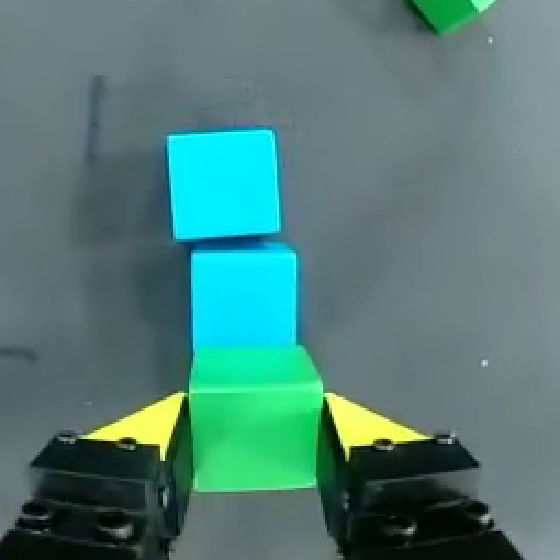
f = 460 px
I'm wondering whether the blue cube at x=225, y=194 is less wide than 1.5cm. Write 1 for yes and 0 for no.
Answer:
0
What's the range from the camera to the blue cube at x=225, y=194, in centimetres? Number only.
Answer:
12.8
